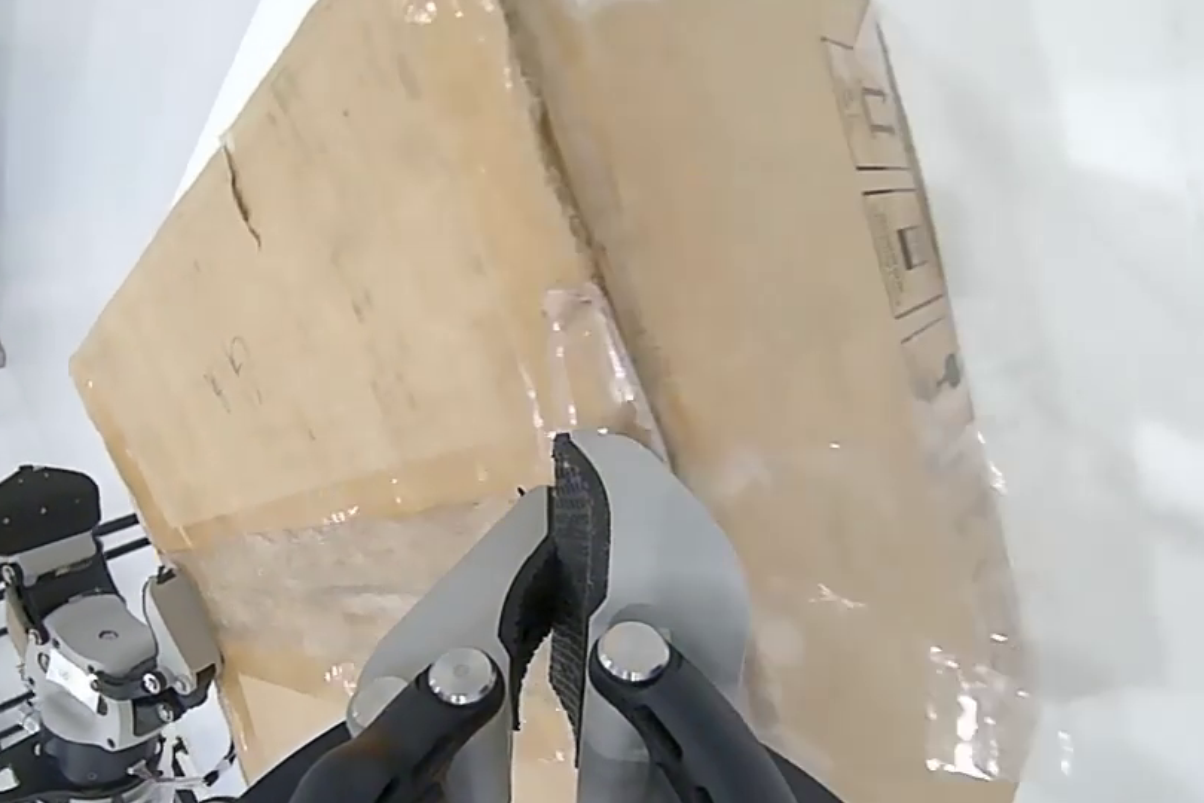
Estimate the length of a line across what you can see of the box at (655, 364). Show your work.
Actual size: about 25.2 cm
Edges: (153, 241), (977, 444)
Size in the image = sqrt((977 - 153)^2 + (444 - 241)^2) = 849 px
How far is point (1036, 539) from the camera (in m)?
0.218
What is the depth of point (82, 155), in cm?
238.8
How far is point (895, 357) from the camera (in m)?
0.184
